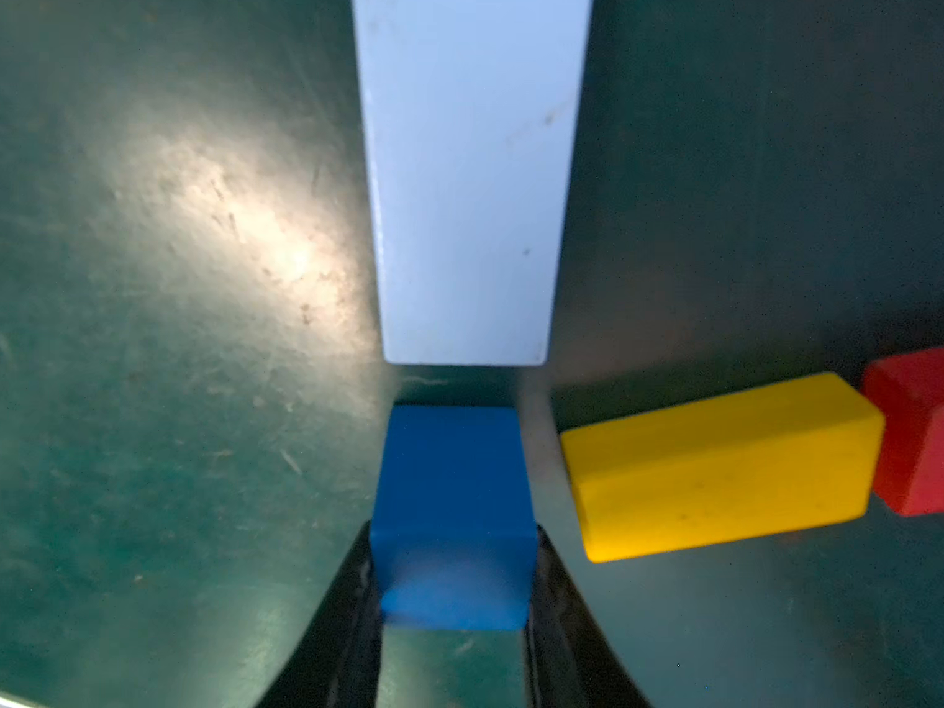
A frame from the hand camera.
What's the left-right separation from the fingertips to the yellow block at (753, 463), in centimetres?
6.0 centimetres right, approximately.
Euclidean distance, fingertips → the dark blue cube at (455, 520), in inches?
Distance is 1.1 inches.
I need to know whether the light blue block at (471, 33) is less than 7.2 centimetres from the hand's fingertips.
No
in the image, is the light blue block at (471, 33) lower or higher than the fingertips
The light blue block at (471, 33) is higher in the image.
